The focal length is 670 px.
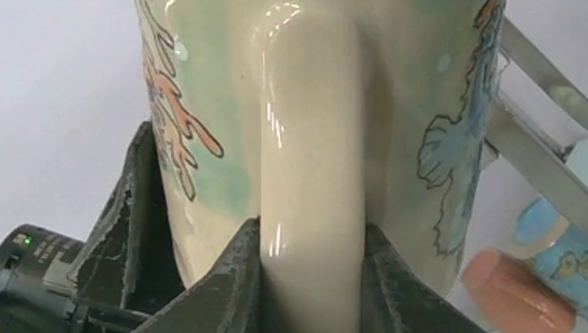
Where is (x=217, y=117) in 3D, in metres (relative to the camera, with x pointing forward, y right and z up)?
(0.130, -0.015, 0.009)

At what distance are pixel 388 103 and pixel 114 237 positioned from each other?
130mm

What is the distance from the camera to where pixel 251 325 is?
4.10 inches

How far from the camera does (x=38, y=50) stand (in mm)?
825

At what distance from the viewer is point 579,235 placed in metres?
0.60

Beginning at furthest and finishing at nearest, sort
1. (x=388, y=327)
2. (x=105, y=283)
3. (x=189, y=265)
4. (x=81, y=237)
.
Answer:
(x=81, y=237)
(x=105, y=283)
(x=189, y=265)
(x=388, y=327)

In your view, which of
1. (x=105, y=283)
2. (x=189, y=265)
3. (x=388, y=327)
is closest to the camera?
(x=388, y=327)

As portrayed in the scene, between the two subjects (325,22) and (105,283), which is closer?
(325,22)

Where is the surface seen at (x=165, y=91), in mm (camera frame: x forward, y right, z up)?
(135, -26, 15)

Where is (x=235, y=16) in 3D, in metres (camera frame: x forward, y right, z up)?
(0.112, -0.010, 0.025)

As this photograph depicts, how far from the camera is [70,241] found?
0.34 meters

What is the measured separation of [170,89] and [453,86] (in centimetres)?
5.6

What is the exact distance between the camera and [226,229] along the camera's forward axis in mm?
155

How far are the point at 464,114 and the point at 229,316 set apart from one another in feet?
0.23

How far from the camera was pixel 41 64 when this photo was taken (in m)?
0.82

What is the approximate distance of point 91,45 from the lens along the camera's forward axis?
840mm

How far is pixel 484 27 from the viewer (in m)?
0.13

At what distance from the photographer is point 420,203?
0.483 ft

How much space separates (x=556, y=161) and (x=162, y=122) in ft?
0.94

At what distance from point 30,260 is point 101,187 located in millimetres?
511

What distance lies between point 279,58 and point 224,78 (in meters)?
0.01

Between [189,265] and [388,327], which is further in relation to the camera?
[189,265]

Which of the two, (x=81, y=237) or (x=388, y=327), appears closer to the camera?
(x=388, y=327)
